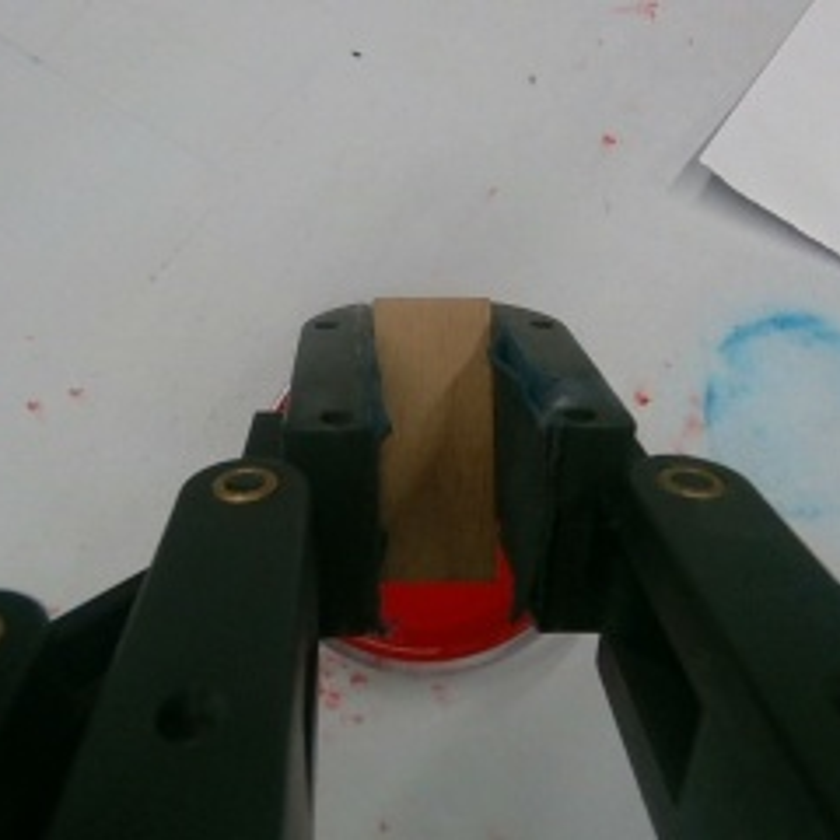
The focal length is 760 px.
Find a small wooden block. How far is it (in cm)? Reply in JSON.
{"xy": [435, 456], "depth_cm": 10.0}
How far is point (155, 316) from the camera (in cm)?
20.4
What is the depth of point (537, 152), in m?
0.20
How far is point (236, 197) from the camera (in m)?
0.21
